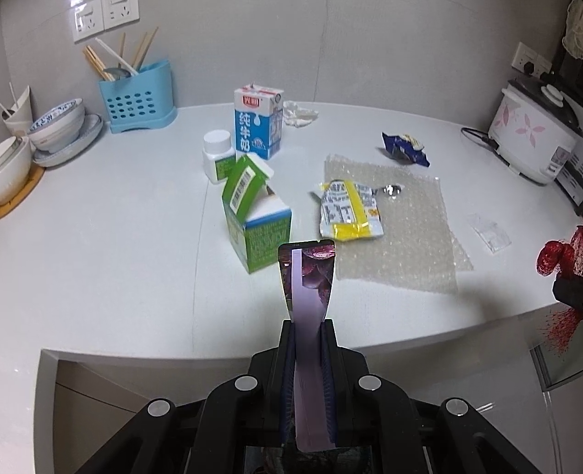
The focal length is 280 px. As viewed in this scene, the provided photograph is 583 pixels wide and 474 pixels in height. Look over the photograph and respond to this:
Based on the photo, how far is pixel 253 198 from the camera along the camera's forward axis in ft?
0.749

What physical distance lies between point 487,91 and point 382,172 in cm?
50.3

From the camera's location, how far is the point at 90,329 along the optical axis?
0.778 ft

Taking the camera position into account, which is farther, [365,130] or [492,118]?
[492,118]

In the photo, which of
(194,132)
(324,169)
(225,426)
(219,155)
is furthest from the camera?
(194,132)

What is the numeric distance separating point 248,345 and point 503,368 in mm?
1399

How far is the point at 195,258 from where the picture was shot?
0.306m

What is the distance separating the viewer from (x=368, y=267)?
0.309 m

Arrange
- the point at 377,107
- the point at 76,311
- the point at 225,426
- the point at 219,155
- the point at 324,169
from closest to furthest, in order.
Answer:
the point at 225,426
the point at 76,311
the point at 219,155
the point at 324,169
the point at 377,107

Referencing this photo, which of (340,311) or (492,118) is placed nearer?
(340,311)

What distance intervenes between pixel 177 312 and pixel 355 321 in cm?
18.0

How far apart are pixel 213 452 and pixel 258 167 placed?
0.215 metres

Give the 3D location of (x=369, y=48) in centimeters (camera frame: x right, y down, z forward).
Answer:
(16.1, -41.6, 50.1)

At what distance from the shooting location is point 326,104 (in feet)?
1.980

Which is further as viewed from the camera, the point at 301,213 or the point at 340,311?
the point at 301,213

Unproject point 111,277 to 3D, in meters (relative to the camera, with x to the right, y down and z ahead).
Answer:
(-0.213, 0.042, 0.282)

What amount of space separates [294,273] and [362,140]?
1.452 feet

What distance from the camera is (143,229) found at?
33.0 centimetres

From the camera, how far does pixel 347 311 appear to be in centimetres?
27.3

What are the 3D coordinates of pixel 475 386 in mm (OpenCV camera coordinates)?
(823, 652, 936)

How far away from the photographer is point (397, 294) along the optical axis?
0.946ft

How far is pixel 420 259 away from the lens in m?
0.320

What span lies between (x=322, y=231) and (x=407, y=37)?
0.516 m
